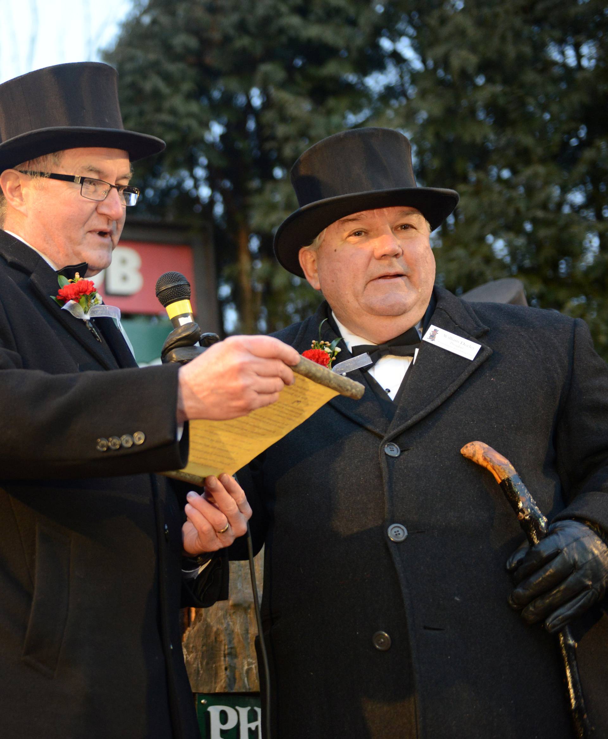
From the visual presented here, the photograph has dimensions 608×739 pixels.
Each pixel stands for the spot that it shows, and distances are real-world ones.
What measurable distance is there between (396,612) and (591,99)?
6.23 m

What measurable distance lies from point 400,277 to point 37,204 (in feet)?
4.23

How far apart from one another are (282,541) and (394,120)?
5.74 m

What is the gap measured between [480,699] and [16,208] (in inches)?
80.3

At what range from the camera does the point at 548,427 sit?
8.74 feet

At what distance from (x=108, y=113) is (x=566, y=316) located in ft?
5.84

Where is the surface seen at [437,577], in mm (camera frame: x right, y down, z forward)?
(404, 630, 2404)

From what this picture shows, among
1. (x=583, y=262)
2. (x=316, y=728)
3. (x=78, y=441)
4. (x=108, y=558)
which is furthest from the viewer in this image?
(x=583, y=262)

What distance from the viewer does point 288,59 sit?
8.88m

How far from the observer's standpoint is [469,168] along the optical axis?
769cm

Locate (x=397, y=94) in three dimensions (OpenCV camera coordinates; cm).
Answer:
(101, -296, 855)

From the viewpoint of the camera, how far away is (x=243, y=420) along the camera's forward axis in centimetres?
188

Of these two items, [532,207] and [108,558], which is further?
[532,207]

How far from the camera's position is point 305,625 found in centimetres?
253

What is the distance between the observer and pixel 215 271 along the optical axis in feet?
30.5

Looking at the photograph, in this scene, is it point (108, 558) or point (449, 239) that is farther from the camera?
point (449, 239)

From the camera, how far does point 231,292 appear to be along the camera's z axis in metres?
9.70

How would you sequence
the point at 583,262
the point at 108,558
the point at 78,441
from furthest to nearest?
1. the point at 583,262
2. the point at 108,558
3. the point at 78,441

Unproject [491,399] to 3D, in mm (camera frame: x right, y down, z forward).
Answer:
(630, 100, 2660)

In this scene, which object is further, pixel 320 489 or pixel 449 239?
pixel 449 239

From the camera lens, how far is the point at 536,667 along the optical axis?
7.68 feet

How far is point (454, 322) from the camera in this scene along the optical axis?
2.90m

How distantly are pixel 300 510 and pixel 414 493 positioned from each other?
386 millimetres
